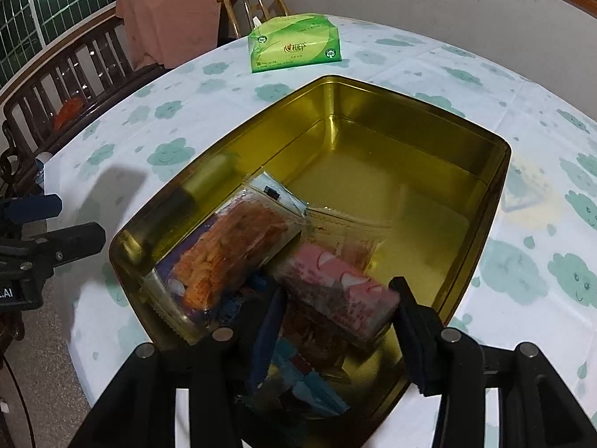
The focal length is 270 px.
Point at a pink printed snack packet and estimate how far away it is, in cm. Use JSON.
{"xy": [324, 282], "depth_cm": 9.9}
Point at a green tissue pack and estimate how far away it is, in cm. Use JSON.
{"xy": [295, 40], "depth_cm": 33.1}
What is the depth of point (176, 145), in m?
0.26
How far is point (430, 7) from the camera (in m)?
0.88
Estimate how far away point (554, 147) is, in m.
0.24
